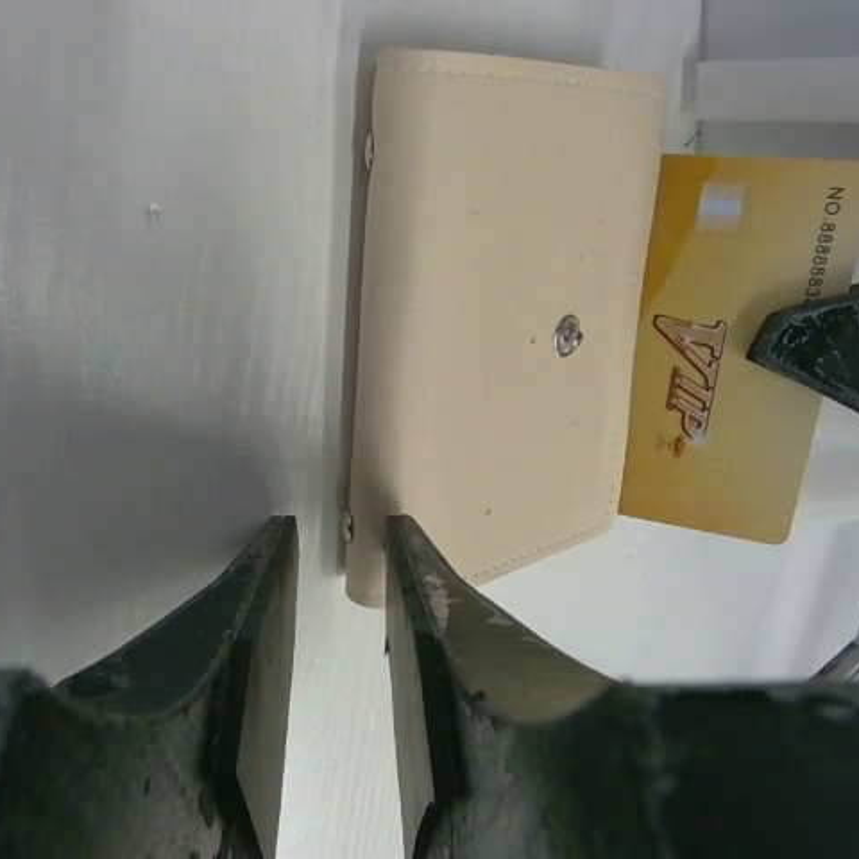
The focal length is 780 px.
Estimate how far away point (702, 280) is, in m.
0.172
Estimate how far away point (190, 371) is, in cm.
12.6
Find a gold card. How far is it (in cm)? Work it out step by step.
Pixel: (732, 358)
Endpoints: (709, 532), (771, 158)
Span in pixels = √((771 - 709)² + (532 - 158)²) = 379 px
Real span ≈ 8.6 cm
Depth = focal length · real span / span in pixels = 780 · 8.6 / 379 = 17.7 cm
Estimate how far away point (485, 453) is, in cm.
15.9
